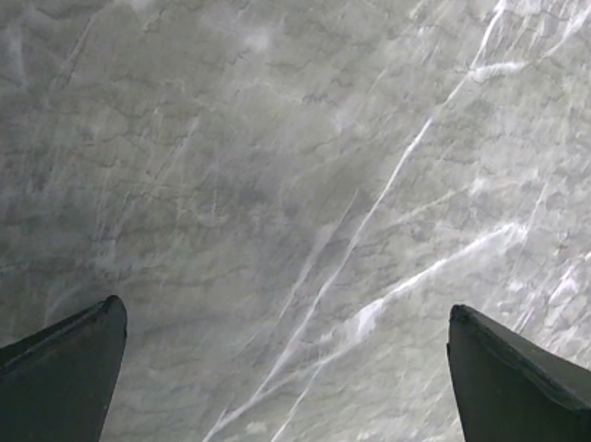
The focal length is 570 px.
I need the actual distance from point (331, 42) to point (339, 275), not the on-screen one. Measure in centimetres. 8 centimetres
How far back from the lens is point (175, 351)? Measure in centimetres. 17 centimetres
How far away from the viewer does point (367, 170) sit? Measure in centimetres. 18 centimetres
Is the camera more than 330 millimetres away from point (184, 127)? no
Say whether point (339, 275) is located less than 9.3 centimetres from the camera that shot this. no
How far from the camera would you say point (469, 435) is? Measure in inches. 5 inches
